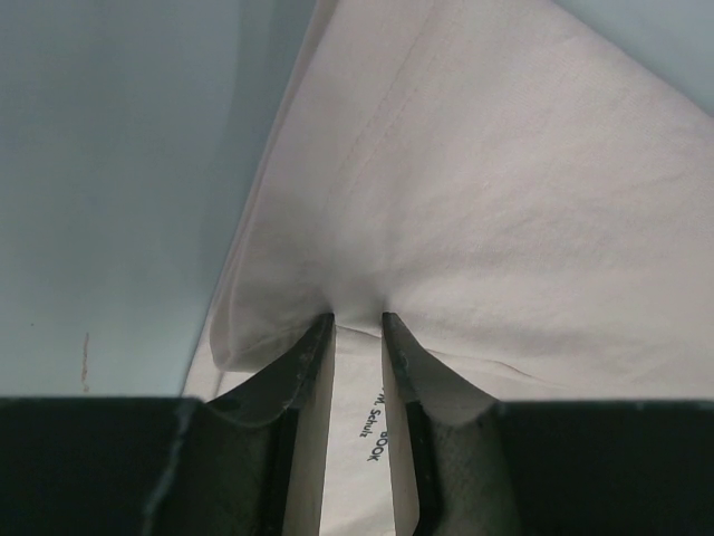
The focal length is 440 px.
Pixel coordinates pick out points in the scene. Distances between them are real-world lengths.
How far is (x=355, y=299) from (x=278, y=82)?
7.0cm

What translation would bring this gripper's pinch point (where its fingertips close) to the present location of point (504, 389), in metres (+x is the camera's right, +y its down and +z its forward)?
(0.065, 0.034, 0.042)

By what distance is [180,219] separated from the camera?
0.388 ft

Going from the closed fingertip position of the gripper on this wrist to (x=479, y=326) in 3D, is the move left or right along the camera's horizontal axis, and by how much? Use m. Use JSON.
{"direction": "right", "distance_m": 0.046}

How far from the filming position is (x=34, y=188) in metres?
0.105

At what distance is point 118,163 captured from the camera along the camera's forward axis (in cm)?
10.7

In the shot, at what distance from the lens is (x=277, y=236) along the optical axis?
12.5 centimetres

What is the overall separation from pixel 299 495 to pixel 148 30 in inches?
3.98

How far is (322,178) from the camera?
0.119 meters

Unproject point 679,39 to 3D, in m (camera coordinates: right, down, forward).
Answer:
(0.094, -0.070, 0.127)

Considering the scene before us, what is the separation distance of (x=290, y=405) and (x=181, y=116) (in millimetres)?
77

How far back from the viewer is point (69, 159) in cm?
10.4

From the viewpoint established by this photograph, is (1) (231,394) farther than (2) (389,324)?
No

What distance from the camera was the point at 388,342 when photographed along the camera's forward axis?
0.115 meters

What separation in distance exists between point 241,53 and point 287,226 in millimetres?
45

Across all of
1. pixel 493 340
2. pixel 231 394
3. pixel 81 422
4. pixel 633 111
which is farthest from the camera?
pixel 493 340

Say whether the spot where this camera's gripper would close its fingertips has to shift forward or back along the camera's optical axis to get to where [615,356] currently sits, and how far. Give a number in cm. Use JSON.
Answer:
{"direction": "forward", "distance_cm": 4.9}

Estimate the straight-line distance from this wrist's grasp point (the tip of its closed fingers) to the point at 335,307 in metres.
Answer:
0.011

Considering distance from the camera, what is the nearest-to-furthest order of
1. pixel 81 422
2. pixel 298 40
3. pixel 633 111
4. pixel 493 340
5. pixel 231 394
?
pixel 81 422 < pixel 231 394 < pixel 298 40 < pixel 633 111 < pixel 493 340

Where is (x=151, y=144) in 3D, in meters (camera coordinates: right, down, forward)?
(-0.053, -0.032, 0.107)

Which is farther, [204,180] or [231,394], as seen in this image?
[204,180]

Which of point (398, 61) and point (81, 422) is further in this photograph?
point (398, 61)

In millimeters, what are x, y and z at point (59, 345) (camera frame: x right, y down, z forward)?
(-92, 22, 128)

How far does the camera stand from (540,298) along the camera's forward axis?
165 millimetres

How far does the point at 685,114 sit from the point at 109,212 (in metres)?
0.177

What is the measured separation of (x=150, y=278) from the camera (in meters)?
0.125
